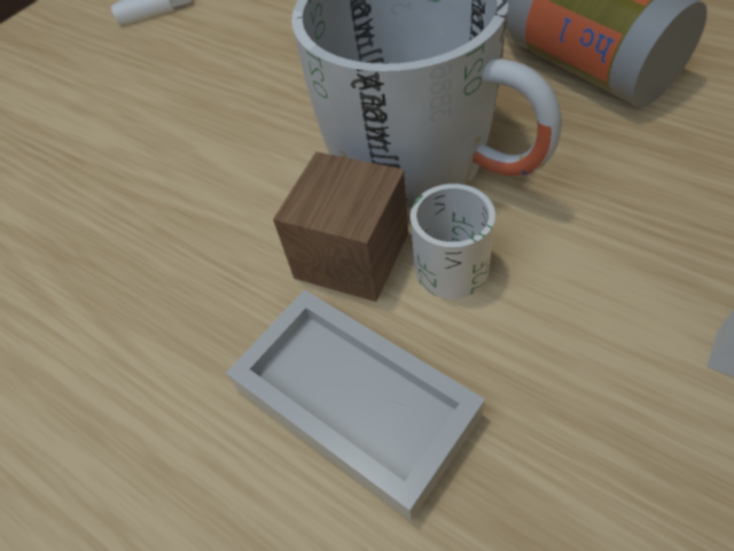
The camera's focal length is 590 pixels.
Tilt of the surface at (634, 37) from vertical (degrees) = 39
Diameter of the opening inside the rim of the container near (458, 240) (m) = 0.030
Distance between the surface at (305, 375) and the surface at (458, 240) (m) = 0.098
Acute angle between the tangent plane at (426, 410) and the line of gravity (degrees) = 90
